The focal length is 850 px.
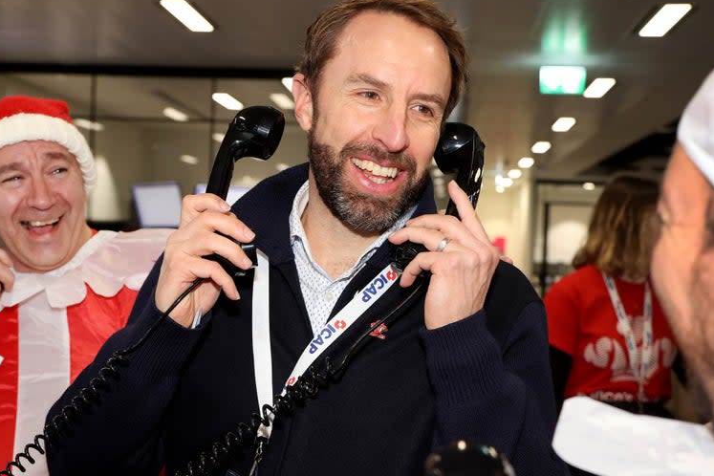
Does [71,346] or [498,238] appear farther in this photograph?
[498,238]

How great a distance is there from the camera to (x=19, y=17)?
25.0ft

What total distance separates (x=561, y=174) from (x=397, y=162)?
22068 millimetres

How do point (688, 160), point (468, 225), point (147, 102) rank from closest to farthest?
point (688, 160)
point (468, 225)
point (147, 102)

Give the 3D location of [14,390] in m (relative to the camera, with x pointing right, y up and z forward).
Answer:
(-0.78, -0.35, 1.89)

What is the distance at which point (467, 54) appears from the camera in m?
1.90

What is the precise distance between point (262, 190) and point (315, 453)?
1.97 feet

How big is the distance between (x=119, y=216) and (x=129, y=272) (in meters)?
8.73

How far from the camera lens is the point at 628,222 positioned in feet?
11.0

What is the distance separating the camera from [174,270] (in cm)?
149

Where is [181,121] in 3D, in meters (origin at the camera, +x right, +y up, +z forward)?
(-2.09, 1.38, 10.03)

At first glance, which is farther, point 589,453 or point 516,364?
point 516,364

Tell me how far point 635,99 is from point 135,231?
999 centimetres

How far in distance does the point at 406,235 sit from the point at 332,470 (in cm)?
42

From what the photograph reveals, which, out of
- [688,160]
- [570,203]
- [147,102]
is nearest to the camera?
[688,160]

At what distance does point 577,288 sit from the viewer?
3.37m

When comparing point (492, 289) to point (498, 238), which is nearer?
point (492, 289)

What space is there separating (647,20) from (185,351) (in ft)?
21.8

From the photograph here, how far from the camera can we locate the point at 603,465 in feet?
2.81

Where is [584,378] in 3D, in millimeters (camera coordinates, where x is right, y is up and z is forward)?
(874, -540, 3301)

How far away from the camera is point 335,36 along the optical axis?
5.82 feet

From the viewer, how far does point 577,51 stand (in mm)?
8436

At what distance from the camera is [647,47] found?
8.22m
